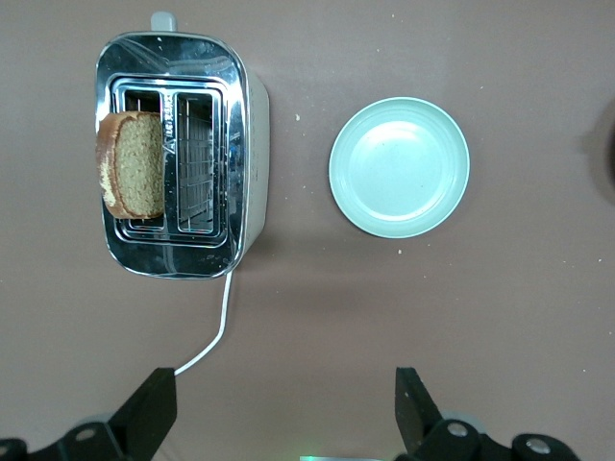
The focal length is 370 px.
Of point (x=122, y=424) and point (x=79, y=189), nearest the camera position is point (x=122, y=424).
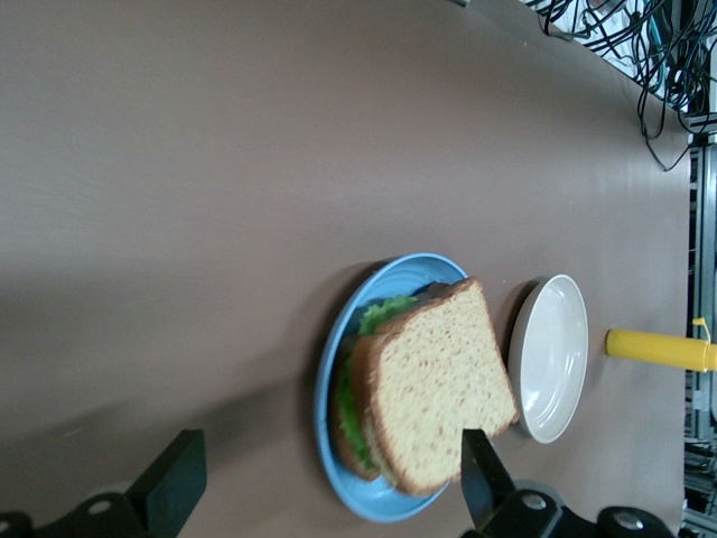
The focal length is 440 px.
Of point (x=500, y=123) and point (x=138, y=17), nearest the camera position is point (x=138, y=17).
